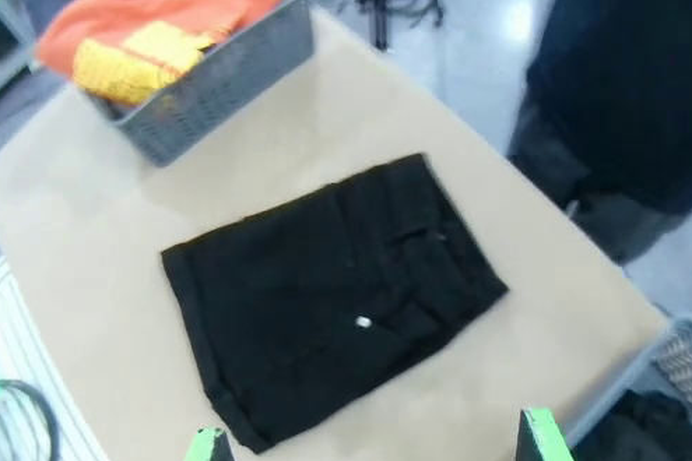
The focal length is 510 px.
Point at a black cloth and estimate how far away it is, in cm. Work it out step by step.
Position in the image: (312, 299)
Endpoints: (195, 360), (464, 225)
Apparent size = √((464 - 195)² + (360 - 225)²) = 301 px
True size ≈ 32.3 cm
Distance from the camera = focal length · true size / apparent size = 510 · 32.3 / 301 = 54.7 cm
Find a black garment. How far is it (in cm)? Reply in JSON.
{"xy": [645, 443], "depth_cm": 40.3}
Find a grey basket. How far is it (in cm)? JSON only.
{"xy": [182, 113], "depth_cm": 54.7}
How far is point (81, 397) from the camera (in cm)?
53.0
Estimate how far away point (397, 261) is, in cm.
51.6
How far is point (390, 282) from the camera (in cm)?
51.0
